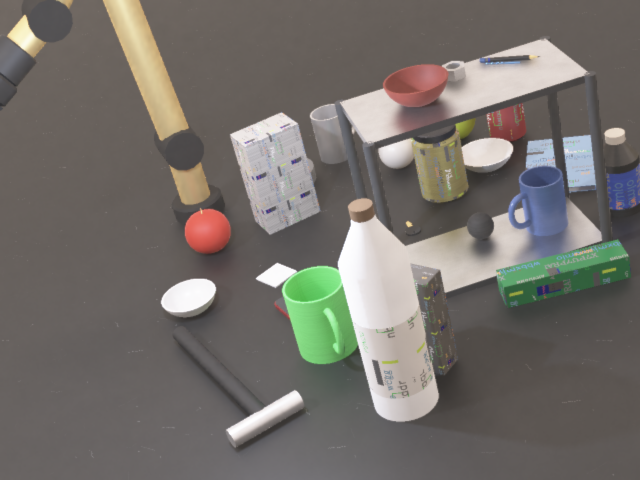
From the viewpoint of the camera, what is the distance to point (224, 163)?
2.247 metres

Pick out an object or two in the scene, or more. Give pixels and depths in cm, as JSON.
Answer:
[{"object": "box", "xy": [563, 273], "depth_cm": 162.5}, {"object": "bowl", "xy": [189, 297], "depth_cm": 185.0}]

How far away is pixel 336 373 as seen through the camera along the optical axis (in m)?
1.607

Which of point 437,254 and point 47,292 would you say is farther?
point 47,292

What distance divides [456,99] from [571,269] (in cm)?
29.6

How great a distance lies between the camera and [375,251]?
1.368 metres

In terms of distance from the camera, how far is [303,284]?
65.19 inches

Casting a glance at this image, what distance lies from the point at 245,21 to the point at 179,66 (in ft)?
0.860

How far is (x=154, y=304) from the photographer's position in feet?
6.125

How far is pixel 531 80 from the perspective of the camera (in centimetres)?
159.6

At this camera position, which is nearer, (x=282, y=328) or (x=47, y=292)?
(x=282, y=328)

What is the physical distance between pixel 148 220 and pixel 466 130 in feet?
2.017

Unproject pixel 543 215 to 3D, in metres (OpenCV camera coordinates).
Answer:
(0.345, -0.038, 1.740)

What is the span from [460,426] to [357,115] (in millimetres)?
470

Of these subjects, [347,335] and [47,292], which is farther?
[47,292]

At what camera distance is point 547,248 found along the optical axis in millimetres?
1731

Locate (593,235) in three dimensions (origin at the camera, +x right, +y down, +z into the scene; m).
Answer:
(0.420, -0.007, 1.733)

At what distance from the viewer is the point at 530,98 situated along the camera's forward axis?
1.570 meters
